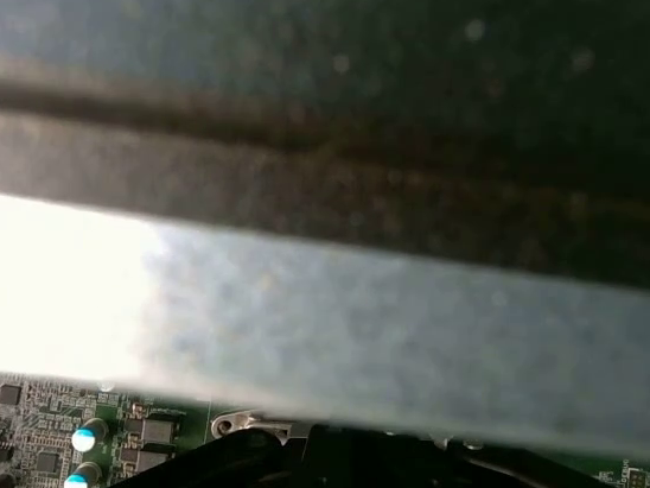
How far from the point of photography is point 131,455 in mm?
165

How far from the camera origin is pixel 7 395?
16.4cm

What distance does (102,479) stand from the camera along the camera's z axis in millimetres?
165

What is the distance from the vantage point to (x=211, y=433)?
16.7 centimetres

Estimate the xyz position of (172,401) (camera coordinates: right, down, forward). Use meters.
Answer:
(-0.054, 0.056, 0.167)

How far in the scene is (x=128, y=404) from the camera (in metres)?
0.166

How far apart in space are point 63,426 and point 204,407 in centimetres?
5.0

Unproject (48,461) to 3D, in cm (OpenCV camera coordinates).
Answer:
(-9.7, 7.6, 16.4)

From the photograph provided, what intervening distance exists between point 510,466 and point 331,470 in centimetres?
3.6

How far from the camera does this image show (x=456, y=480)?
8.9cm

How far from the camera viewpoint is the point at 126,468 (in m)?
0.164

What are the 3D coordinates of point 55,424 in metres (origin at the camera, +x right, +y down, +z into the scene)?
(-0.095, 0.064, 0.165)

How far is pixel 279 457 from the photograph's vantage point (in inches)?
4.06

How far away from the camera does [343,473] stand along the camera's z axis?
0.092 m
